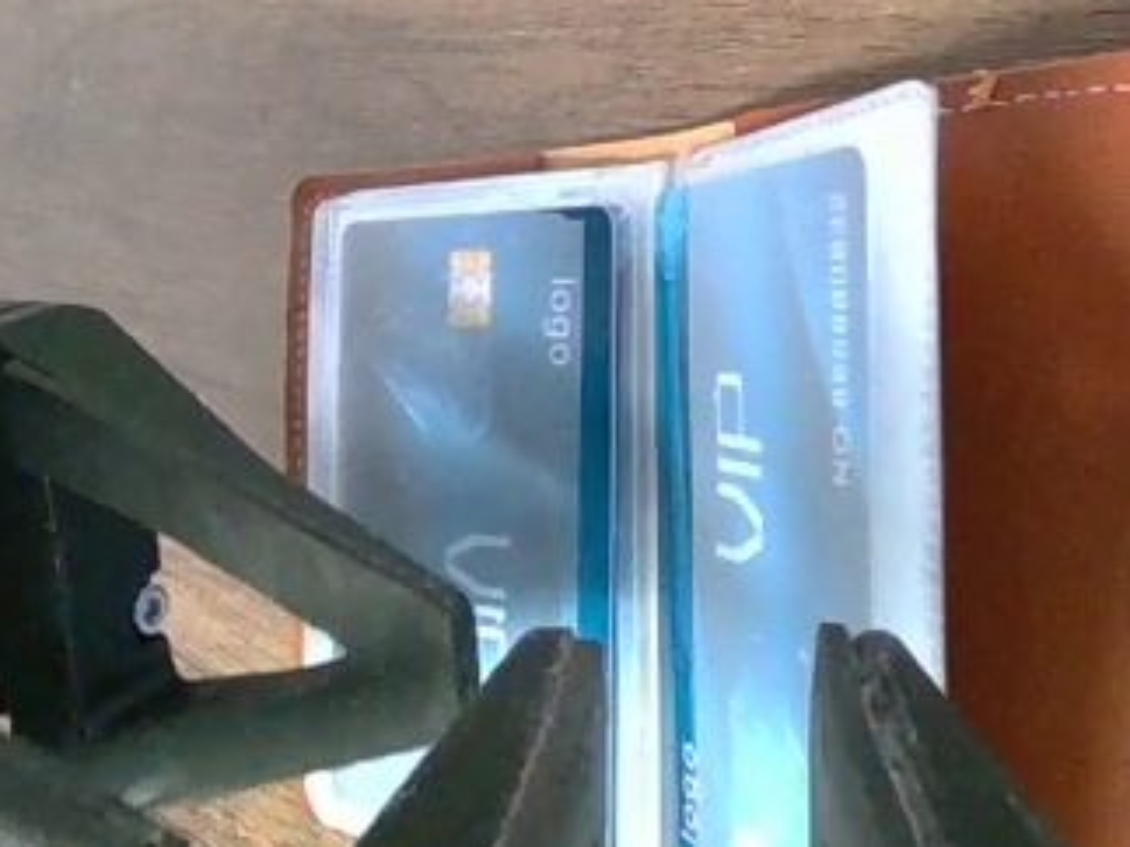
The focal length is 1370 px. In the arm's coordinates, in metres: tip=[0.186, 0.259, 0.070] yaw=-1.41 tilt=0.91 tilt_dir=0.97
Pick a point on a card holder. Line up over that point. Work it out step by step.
Card holder: at (1100, 484)
Going straight down, the gripper lands at: (1007, 647)
Offset right in the image ≈ 0.010 m
Offset up in the image ≈ 0.016 m
Image right, in the arm's axes = (cos(yaw), sin(yaw)) = (cos(-1.41), sin(-1.41)) = (0.160, -0.987)
Image up, in the arm's axes = (-sin(yaw), cos(yaw)) = (0.987, 0.160)
Move = offset right × image right + offset up × image up = 0.010 × (0.160, -0.987) + 0.016 × (0.987, 0.160) = (0.017, -0.007) m
New position = tip + move = (0.186, 0.259) + (0.017, -0.007) = (0.203, 0.252) m
Length of the move = √(0.017² + (-0.007)²) = 0.018 m
Lined up already (within 0.02 m)? 0.018 < 0.02, so yes
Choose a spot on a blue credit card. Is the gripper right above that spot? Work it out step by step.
Blue credit card: at (767, 302)
Going straight down, the gripper lands at: (1007, 647)
Offset right in the image ≈ -0.023 m
Offset up in the image ≈ 0.032 m
Image right, in the arm's axes = (cos(yaw), sin(yaw)) = (cos(-1.41), sin(-1.41)) = (0.160, -0.987)
Image up, in the arm's axes = (-sin(yaw), cos(yaw)) = (0.987, 0.160)
Move = offset right × image right + offset up × image up = -0.023 × (0.160, -0.987) + 0.032 × (0.987, 0.160) = (0.028, 0.028) m
New position = tip + move = (0.186, 0.259) + (0.028, 0.028) = (0.214, 0.287) m
Length of the move = √(0.028² + 0.028²) = 0.040 m
Lined up (within 0.02 m)? 0.040 ≥ 0.02, so no
